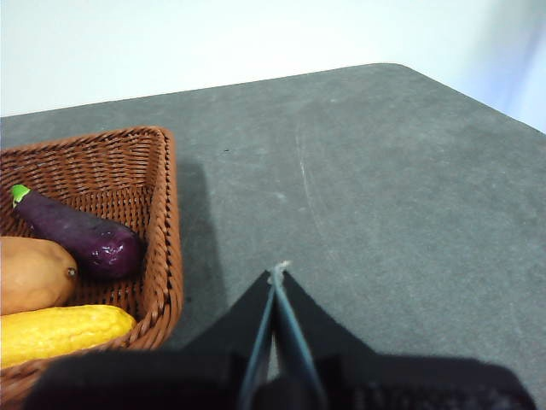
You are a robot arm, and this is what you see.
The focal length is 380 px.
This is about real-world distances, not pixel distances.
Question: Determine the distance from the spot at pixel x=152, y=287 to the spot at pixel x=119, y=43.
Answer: ~546 mm

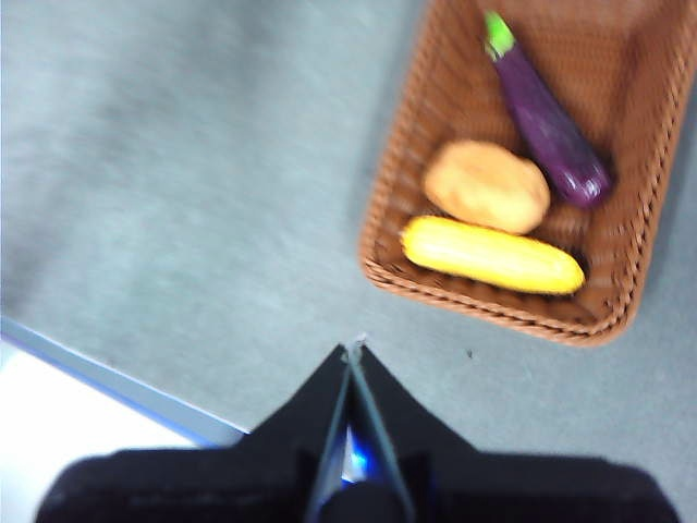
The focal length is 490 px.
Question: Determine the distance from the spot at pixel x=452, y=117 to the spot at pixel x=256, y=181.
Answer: ~196 mm

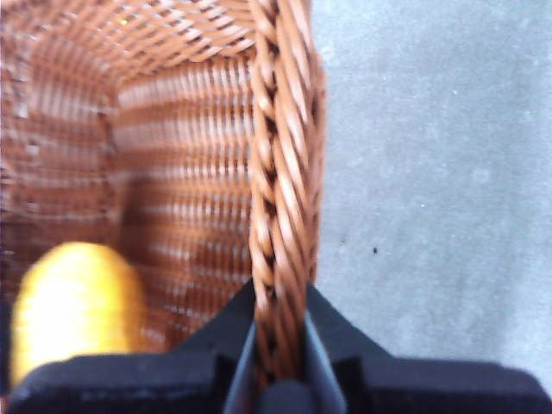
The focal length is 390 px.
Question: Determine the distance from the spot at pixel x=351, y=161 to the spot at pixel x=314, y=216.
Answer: ~186 mm

